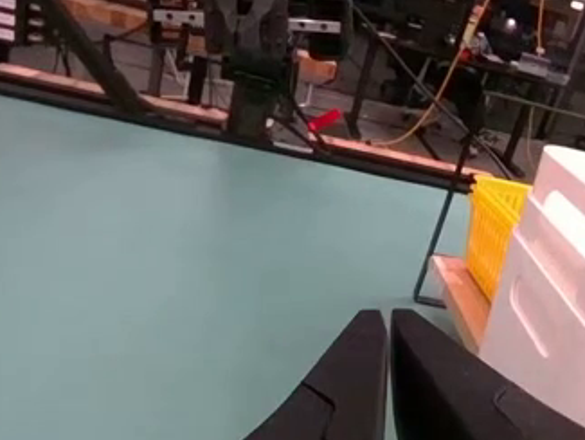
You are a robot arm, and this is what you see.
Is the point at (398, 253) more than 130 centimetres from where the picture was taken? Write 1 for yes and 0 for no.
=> 0
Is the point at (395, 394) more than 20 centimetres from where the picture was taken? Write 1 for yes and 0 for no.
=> 0
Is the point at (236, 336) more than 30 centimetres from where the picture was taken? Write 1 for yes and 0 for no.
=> 1
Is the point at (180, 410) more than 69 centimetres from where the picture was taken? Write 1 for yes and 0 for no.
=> 0
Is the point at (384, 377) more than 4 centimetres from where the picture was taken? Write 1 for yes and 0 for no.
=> 1
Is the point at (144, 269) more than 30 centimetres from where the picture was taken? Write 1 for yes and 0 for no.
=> 1
